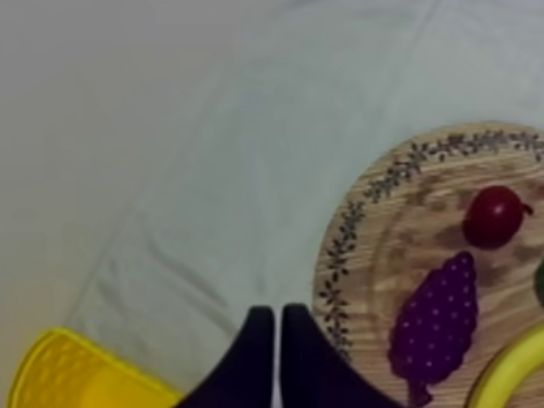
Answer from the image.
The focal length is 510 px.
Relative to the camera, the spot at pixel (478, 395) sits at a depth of 0.375 meters.
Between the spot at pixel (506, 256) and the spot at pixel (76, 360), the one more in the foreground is the spot at pixel (506, 256).
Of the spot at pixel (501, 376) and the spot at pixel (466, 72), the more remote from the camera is the spot at pixel (466, 72).
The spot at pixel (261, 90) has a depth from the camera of 0.588 meters.
